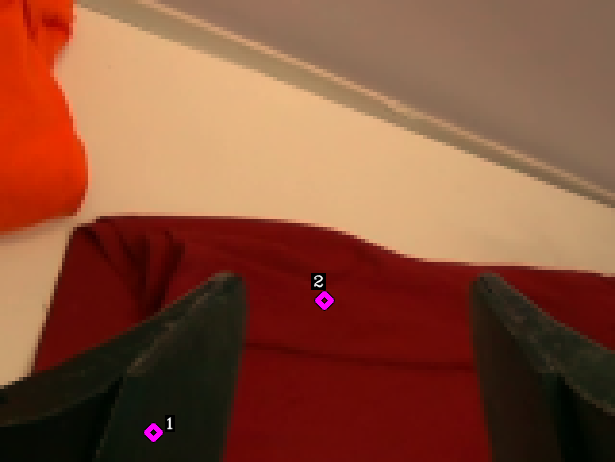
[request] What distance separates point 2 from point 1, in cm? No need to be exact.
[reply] roughly 39cm
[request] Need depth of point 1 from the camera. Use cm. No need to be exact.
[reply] roughly 9cm
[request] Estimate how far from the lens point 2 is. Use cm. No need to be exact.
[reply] roughly 48cm
